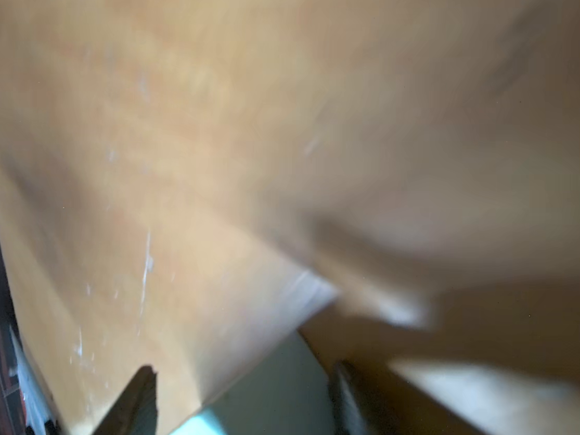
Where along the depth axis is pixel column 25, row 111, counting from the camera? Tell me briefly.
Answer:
Roughly 24.1 centimeters.
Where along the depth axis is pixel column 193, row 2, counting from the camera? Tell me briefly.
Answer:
Roughly 10.3 centimeters.
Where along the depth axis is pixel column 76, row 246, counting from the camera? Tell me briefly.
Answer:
Roughly 23.3 centimeters.
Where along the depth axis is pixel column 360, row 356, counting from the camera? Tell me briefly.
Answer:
Roughly 10.2 centimeters.
